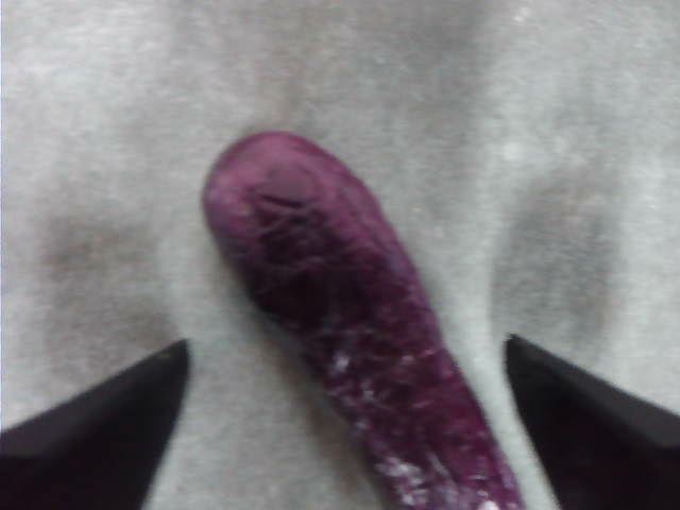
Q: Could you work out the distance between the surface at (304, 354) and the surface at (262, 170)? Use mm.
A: 47mm
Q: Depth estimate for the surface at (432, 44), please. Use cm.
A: 16.0cm
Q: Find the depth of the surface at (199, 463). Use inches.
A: 5.6in
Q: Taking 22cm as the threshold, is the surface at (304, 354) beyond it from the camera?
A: No
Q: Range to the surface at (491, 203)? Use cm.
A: 15.9cm
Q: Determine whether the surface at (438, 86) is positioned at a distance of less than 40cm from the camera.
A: Yes
